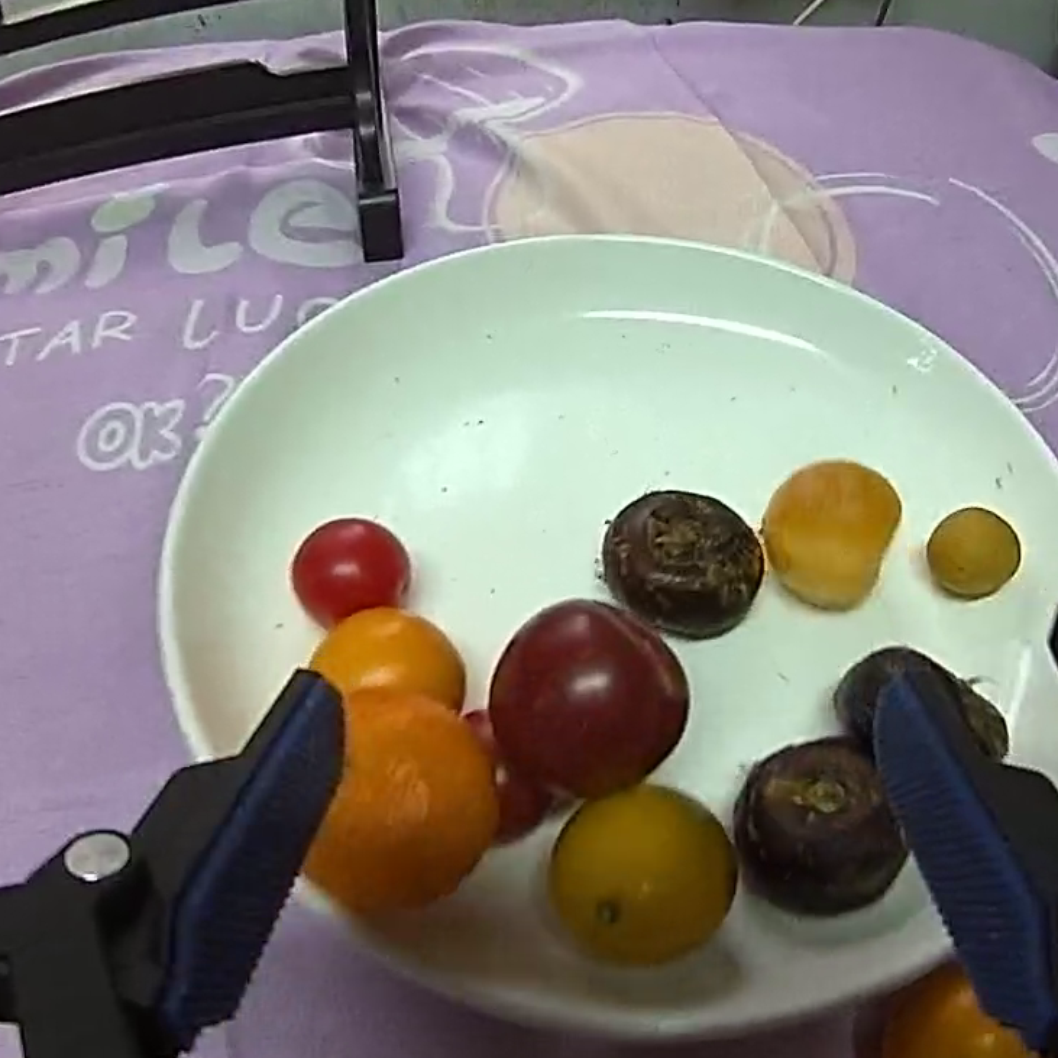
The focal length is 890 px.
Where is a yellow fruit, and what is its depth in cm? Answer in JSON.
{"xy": [644, 876], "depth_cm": 15.2}
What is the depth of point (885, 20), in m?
1.04
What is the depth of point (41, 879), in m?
0.07
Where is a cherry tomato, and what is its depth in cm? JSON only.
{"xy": [350, 568], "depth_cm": 21.2}
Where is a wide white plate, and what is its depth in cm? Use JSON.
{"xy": [608, 369], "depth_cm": 30.0}
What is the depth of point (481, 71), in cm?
46.0
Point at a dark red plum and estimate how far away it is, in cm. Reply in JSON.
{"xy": [589, 698], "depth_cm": 15.8}
